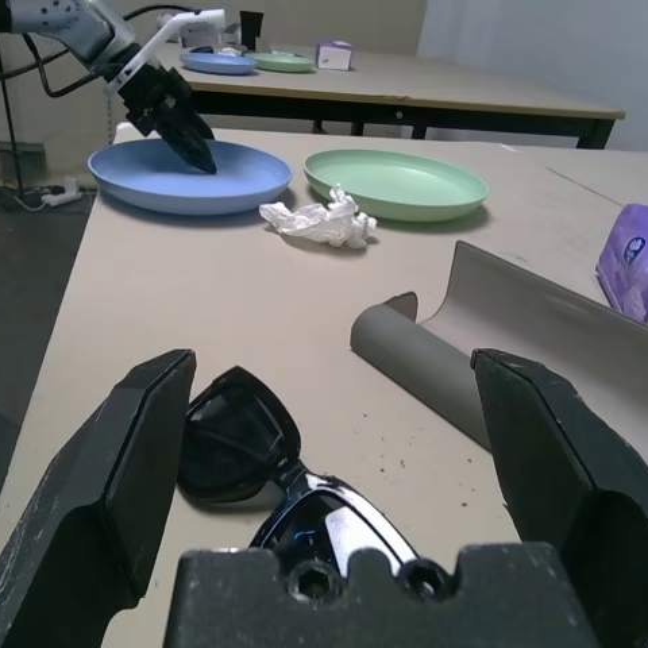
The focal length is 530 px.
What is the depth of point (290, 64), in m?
1.348
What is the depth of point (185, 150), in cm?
52.8
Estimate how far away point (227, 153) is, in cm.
57.4
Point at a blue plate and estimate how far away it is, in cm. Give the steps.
Location: (215, 64)
Opposite edges: (181, 60), (255, 67)
Size in the image = √((255 − 181)² + (67 − 60)²) = 74 px
Physical size ≈ 17.9 cm
Distance = focal length × physical size / size in the image = 530 × 17.9 / 74 = 128.2 cm
